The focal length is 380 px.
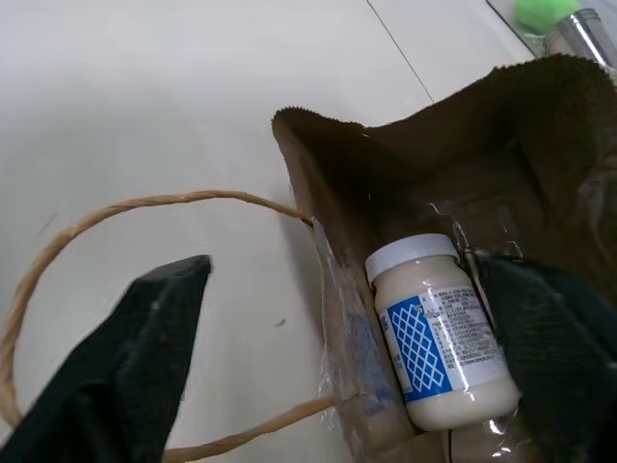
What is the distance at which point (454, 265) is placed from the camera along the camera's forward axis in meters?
0.191

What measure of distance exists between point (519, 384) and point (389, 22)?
0.438 m

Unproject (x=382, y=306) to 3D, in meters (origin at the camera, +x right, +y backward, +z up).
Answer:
(0.040, -0.192, -0.037)

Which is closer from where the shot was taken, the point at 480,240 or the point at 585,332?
the point at 585,332

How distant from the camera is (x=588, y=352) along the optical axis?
0.060m

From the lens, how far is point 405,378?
6.95 inches

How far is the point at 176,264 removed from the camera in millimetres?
89

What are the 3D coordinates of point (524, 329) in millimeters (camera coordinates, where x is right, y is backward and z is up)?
(45, -77, -20)

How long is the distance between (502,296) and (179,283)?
2.78 inches

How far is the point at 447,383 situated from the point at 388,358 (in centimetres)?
3.1

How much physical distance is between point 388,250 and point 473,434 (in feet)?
0.305

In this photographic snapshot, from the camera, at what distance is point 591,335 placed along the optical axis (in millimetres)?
60

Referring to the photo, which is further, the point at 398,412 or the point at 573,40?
the point at 573,40

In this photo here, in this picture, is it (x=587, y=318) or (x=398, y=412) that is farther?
(x=398, y=412)

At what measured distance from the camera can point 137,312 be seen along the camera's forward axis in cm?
6.7

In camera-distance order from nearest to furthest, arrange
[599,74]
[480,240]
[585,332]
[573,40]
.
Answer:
[585,332]
[599,74]
[480,240]
[573,40]

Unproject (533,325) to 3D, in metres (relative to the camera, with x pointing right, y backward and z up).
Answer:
(0.045, -0.073, -0.018)

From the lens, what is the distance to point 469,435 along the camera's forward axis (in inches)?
6.76

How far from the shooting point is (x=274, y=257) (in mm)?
239

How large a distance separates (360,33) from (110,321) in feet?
1.349

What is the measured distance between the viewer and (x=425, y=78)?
1.281 ft

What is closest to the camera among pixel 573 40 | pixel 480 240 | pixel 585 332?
pixel 585 332
